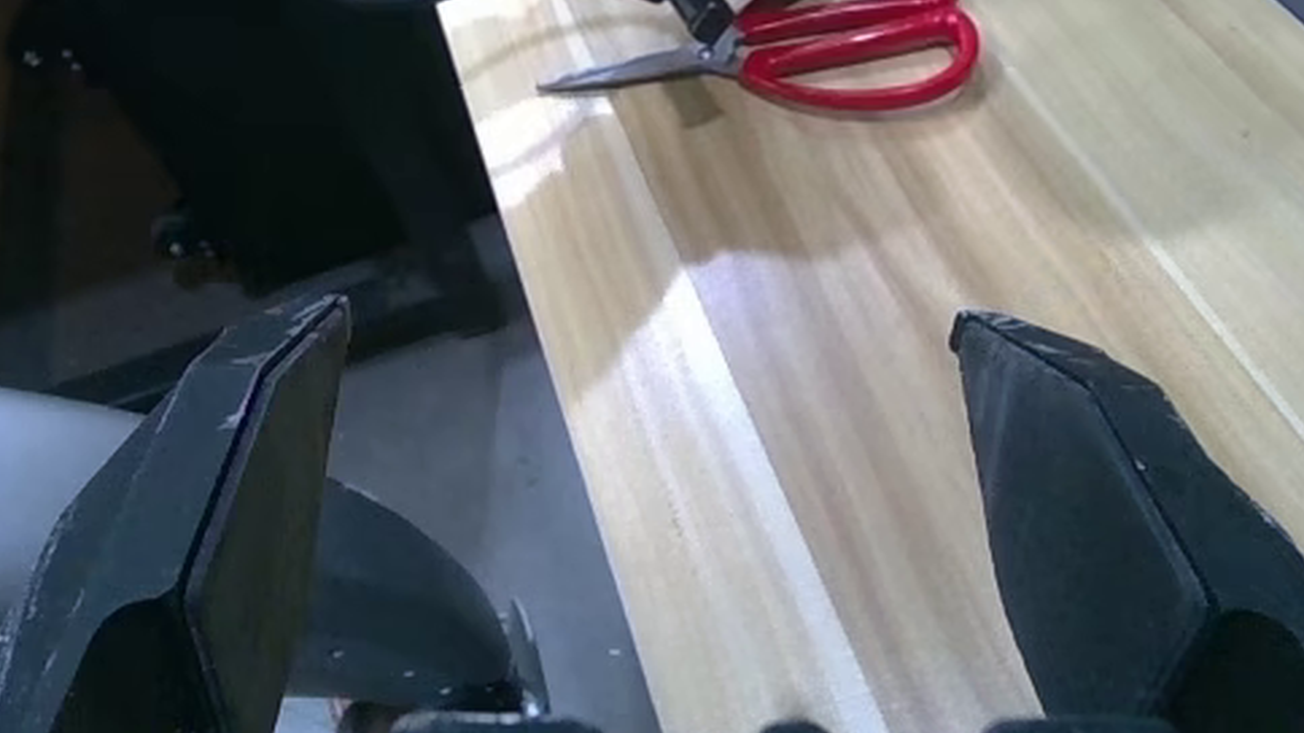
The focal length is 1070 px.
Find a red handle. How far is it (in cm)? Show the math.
Position in the image: (771, 68)
Endpoints: (764, 94), (979, 45)
Size in the image = √((979 - 764)² + (94 - 45)²) = 221 px
Real size ≈ 7.8 cm
Distance from the camera = focal length × real size / size in the image = 1070 × 7.8 / 221 = 37.8 cm
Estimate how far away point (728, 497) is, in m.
0.31
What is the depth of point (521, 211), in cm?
39.1
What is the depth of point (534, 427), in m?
1.05
